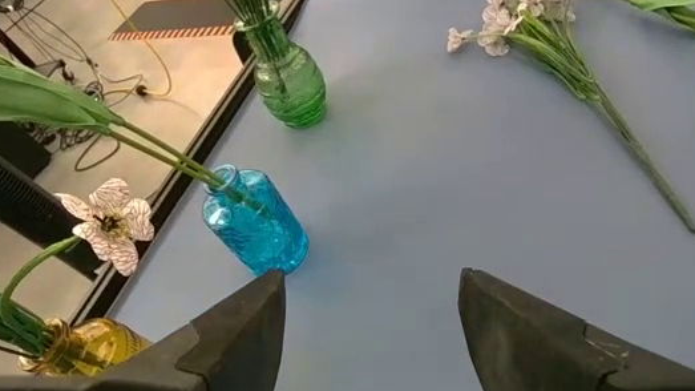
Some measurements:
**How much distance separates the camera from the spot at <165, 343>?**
About 66 millimetres.

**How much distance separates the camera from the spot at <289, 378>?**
About 324 millimetres.

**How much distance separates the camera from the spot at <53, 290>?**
About 1689 millimetres.

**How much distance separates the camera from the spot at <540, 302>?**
About 85 millimetres.

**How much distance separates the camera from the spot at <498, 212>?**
About 361 millimetres.

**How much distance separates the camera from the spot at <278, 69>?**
About 457 millimetres.

